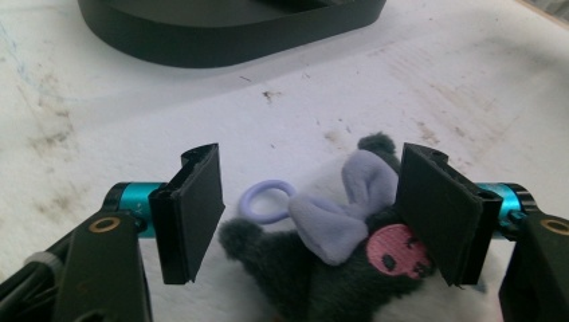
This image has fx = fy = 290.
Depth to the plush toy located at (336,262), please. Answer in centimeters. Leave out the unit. 9.7
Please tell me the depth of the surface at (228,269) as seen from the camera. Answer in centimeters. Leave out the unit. 12.4
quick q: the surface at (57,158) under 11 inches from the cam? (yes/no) Yes.
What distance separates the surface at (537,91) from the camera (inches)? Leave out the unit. 11.1
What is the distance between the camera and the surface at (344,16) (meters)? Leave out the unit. 0.249
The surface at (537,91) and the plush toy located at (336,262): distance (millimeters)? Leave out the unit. 313
